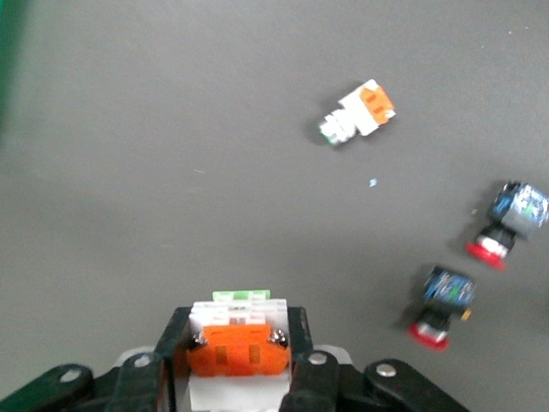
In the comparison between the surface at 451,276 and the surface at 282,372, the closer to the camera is the surface at 282,372.
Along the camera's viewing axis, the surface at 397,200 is 38.5 cm out.
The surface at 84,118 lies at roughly 37.6 cm from the camera.
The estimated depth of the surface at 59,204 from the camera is 39.9 cm.
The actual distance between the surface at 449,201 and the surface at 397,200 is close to 5.0 cm.
